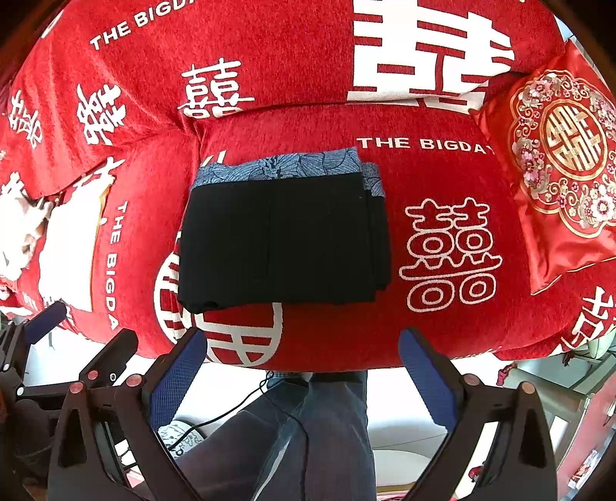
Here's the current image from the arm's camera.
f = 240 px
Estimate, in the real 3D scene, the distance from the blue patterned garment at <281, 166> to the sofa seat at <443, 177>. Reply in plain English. Around 0.264 meters, point to point.
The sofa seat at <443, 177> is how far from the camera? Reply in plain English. Close to 0.330 meters.
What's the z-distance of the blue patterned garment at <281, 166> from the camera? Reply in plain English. The depth is 0.298 meters.
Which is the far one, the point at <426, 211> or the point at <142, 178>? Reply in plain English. Probably the point at <142, 178>.
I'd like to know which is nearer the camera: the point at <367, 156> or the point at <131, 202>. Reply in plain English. It's the point at <367, 156>.
